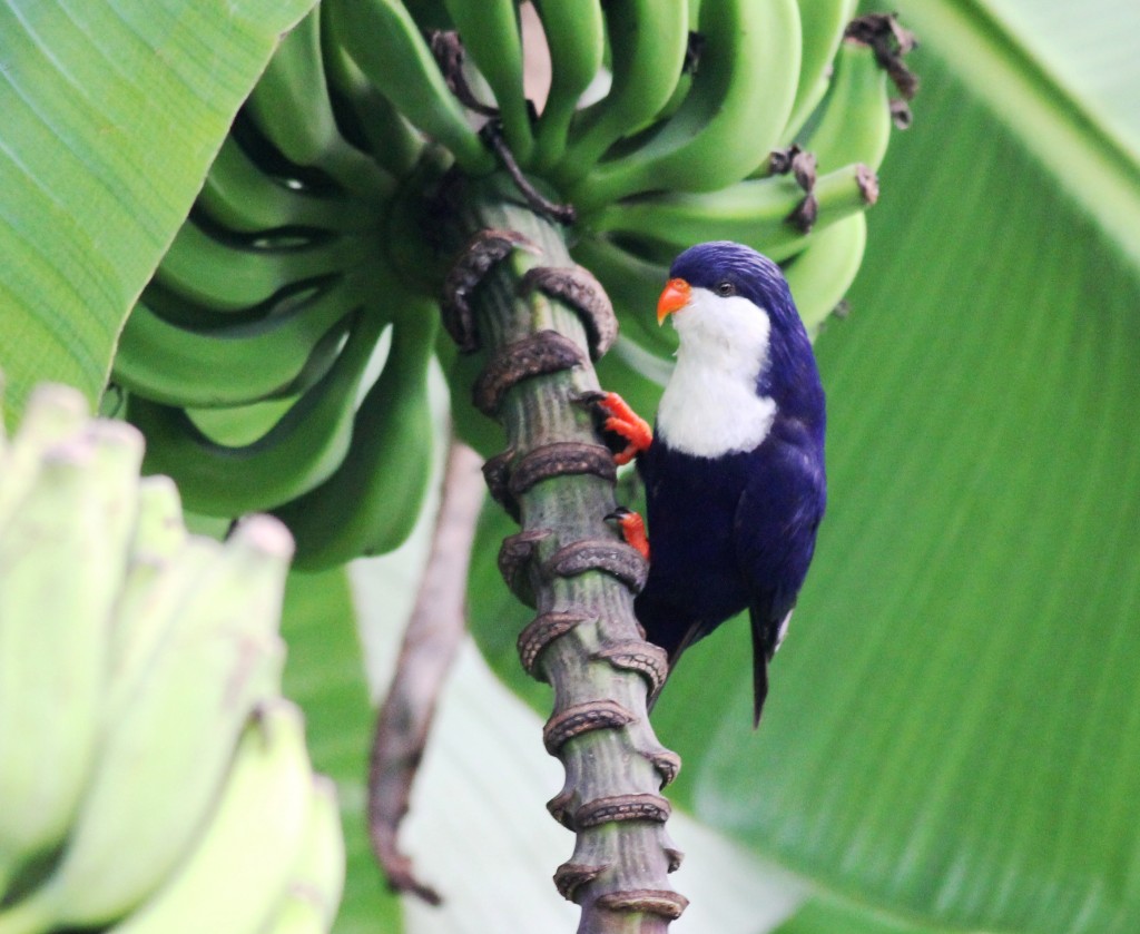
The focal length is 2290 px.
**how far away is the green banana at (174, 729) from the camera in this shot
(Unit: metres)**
0.496 m

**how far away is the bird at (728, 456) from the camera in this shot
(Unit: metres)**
0.858 m

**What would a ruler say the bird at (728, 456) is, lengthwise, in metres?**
0.180 m

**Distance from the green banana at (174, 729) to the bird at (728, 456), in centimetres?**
39.4 cm

